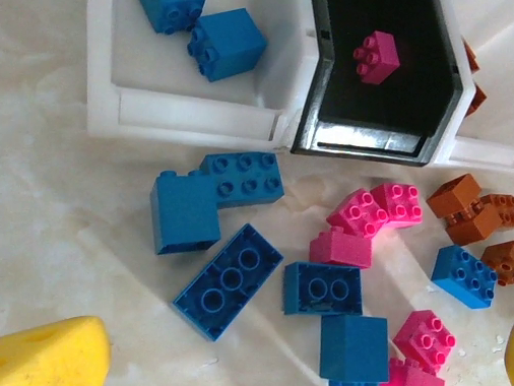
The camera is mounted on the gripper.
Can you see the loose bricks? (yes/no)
yes
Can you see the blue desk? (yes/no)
no
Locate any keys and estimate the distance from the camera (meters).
I'd need a view that shows the keys, and this one doesn't.
